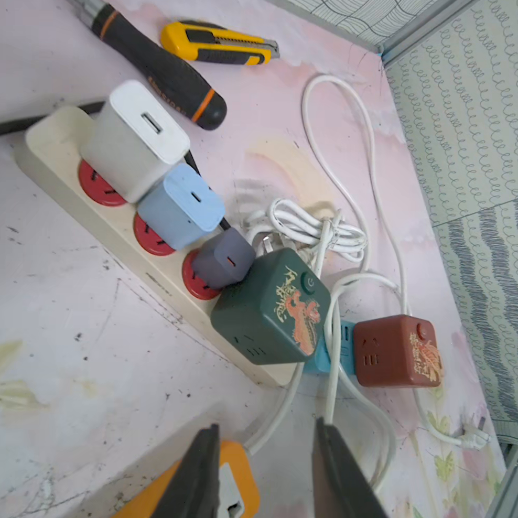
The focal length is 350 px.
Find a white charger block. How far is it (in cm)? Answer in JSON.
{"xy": [135, 142], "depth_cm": 19.5}
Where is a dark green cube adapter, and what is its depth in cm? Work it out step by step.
Pixel: (272, 306)
Edge pixels: (243, 279), (314, 352)
Size in the image = √((314 - 243)² + (352 - 279)²) = 102 px
Actual size ≈ 6.5 cm
Distance from the camera = focal length × actual size / size in the image = 350 × 6.5 / 102 = 22.3 cm
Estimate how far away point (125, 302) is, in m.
0.253
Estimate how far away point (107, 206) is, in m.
0.231
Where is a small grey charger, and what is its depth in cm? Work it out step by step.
Pixel: (224, 258)
Edge pixels: (203, 280), (246, 240)
Size in the image = √((246 - 203)² + (280 - 240)²) = 59 px
Actual size ≈ 4.2 cm
Distance from the camera = focal length × actual size / size in the image = 350 × 4.2 / 59 = 24.9 cm
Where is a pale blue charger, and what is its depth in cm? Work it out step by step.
Pixel: (181, 209)
Edge pixels: (158, 234), (207, 185)
Size in the image = √((207 - 158)² + (234 - 185)²) = 69 px
Actual size ≈ 4.6 cm
Distance from the camera = focal length × actual size / size in the image = 350 × 4.6 / 69 = 23.3 cm
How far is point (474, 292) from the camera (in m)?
0.663
